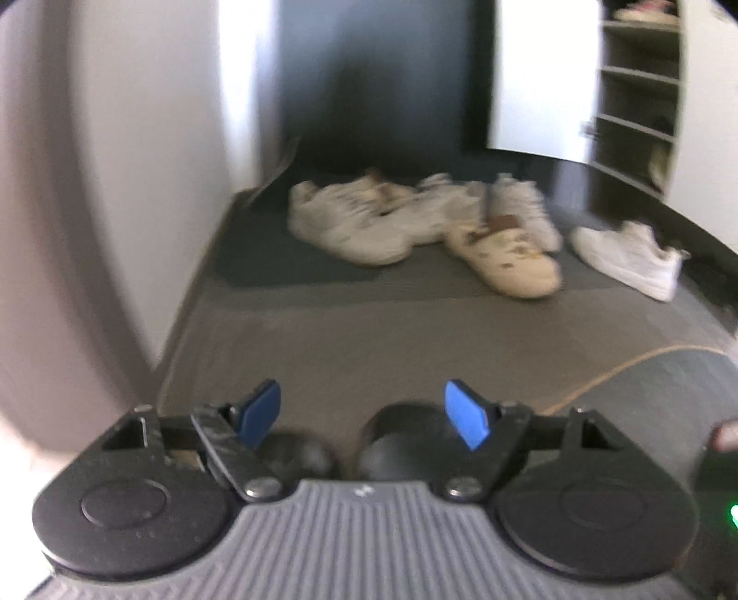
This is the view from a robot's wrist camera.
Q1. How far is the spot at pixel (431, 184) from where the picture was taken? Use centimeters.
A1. It's roughly 69.6cm from the lens.

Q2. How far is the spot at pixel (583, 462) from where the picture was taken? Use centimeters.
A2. About 6.1cm.

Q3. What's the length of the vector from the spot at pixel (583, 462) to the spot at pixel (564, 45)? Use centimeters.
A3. Roughly 118.1cm in a straight line.

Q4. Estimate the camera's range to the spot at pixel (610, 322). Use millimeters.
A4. That's 508mm.

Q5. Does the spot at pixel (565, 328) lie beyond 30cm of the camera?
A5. yep

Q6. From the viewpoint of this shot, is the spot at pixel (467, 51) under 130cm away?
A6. yep

